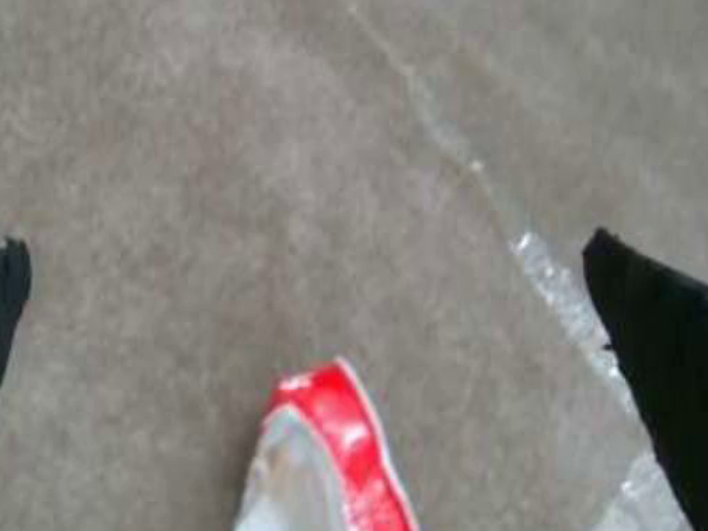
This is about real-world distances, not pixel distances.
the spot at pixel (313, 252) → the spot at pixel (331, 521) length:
19.2 cm.
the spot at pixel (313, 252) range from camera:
49.8 cm.
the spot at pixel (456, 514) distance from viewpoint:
44.2 cm.
